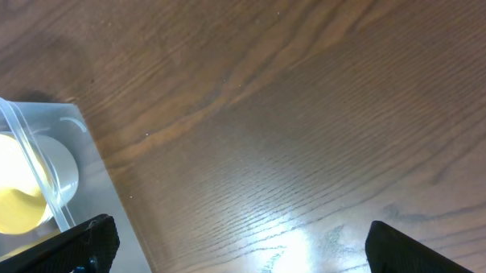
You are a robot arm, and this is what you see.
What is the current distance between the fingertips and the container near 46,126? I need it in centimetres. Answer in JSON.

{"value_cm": 27.5}

